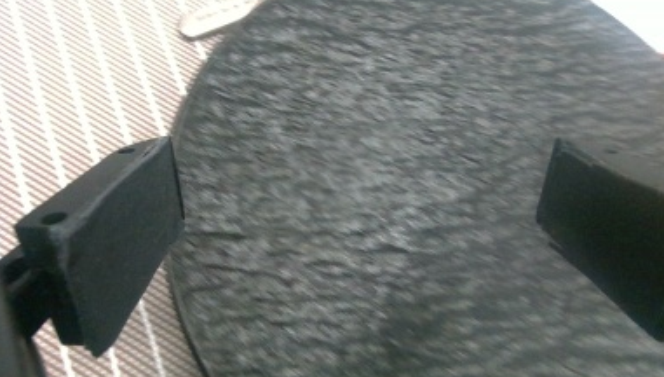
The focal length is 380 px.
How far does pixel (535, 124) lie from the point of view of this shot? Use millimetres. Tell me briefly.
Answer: 155 millimeters from the camera.
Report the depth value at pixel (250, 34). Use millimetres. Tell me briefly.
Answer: I'd estimate 139 millimeters.
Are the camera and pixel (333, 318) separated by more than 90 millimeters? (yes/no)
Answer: Yes.
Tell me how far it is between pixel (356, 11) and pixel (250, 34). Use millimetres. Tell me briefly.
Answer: About 45 millimeters, straight-line.
